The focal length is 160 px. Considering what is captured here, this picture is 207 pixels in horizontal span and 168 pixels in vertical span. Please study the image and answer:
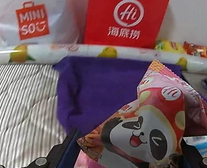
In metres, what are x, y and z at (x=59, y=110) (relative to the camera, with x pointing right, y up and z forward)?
(-0.077, -0.045, 0.267)

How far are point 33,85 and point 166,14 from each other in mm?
514

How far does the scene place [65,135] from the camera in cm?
27.5

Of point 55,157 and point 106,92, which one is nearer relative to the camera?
point 55,157

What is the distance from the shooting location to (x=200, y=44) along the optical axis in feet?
2.07

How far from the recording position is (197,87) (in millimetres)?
457

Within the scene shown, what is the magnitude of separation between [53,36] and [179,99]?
39.5 cm

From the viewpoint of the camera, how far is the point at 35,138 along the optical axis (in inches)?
10.16

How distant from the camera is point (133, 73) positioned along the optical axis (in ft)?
1.46

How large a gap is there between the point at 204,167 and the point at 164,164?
0.02 m

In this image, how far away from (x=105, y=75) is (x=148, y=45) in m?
0.18

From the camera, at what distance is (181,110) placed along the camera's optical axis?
7.7 centimetres

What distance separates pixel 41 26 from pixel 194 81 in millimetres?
509

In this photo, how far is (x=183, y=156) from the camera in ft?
0.23

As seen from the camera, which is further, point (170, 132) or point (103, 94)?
point (103, 94)

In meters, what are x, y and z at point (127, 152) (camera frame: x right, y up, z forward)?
(0.012, -0.037, 0.079)

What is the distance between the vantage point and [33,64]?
1.383ft

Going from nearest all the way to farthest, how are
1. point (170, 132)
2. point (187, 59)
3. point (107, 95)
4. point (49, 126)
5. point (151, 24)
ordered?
point (170, 132)
point (49, 126)
point (107, 95)
point (151, 24)
point (187, 59)

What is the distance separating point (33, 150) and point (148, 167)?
0.23m

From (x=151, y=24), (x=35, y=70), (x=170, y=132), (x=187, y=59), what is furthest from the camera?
(x=187, y=59)

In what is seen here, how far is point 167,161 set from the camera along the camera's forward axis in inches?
2.79

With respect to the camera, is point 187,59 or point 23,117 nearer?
point 23,117

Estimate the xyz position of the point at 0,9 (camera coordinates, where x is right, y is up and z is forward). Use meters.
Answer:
(-0.287, 0.200, 0.329)
